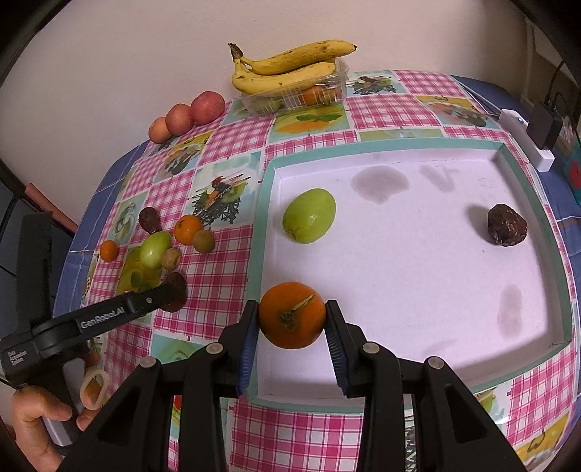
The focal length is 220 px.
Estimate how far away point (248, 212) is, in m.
0.25
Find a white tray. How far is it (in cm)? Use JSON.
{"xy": [412, 268], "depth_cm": 16.3}
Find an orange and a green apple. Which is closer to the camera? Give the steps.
Orange: at (291, 310), depth ~ 9.9 cm
Green apple: at (309, 217), depth ~ 17.4 cm
Depths: 9.9 < 17.4
Closer to the camera: orange
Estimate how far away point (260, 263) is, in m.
0.19
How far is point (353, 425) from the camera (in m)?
0.12
